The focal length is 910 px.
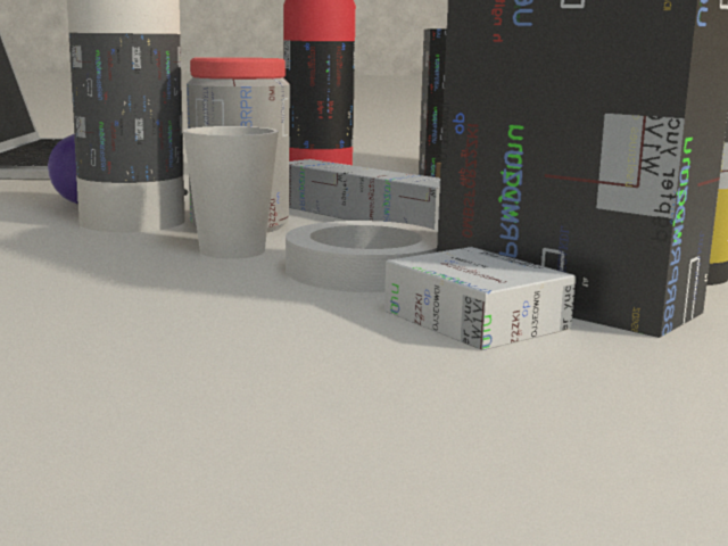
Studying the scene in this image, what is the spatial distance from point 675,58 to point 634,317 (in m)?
0.137

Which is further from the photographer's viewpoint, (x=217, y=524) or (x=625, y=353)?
(x=625, y=353)

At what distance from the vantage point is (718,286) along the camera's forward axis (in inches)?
23.75

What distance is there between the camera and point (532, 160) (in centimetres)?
52.3

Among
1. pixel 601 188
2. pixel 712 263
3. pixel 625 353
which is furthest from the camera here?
pixel 712 263

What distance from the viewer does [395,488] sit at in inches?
12.67

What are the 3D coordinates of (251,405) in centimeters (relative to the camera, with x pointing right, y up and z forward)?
(-4.8, -5.7, 39.0)

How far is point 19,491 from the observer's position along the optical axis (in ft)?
1.017

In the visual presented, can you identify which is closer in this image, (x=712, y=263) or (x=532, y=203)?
(x=532, y=203)

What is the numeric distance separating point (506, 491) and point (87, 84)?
1.683 feet

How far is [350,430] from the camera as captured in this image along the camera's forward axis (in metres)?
0.368

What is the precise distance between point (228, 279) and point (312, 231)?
72 mm

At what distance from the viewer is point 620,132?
0.487m

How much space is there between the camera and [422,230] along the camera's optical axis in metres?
0.638

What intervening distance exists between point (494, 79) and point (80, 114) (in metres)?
0.351

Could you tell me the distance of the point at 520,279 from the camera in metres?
0.486

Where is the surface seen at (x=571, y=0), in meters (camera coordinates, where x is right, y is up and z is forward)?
(0.110, 0.145, 0.491)
